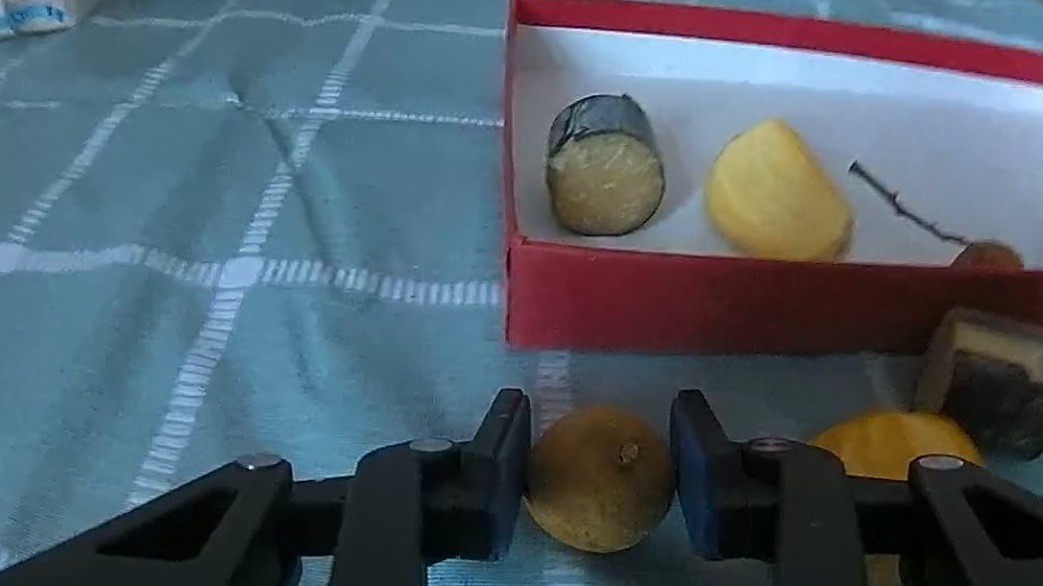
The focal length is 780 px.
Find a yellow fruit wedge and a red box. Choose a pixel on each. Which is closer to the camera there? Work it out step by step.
Yellow fruit wedge: pixel (775, 191), depth ≈ 23.5 cm
Red box: pixel (711, 304), depth ≈ 19.2 cm
Comparison: 19.2 < 23.5
Answer: red box
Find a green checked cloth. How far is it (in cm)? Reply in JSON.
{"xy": [138, 204], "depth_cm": 22.8}
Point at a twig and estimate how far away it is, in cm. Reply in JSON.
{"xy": [908, 214], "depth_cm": 27.6}
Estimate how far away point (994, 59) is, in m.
0.374
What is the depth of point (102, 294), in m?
0.190
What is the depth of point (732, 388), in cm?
19.6
